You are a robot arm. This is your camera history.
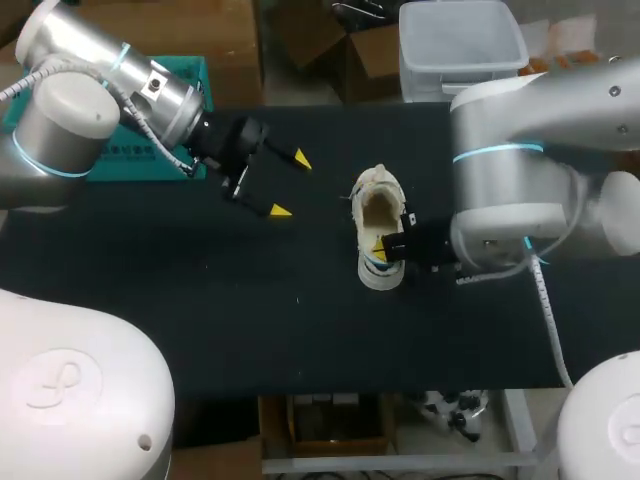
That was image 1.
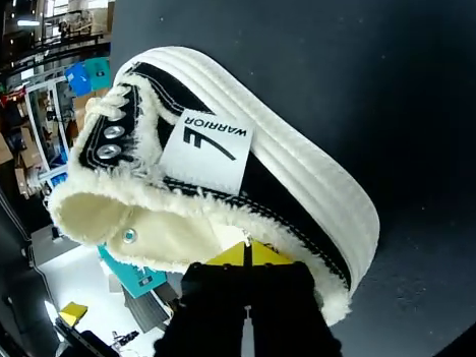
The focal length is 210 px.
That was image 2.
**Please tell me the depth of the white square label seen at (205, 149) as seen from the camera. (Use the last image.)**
It's 0.088 meters away.

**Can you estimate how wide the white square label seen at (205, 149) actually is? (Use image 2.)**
I'd estimate 0.034 meters.

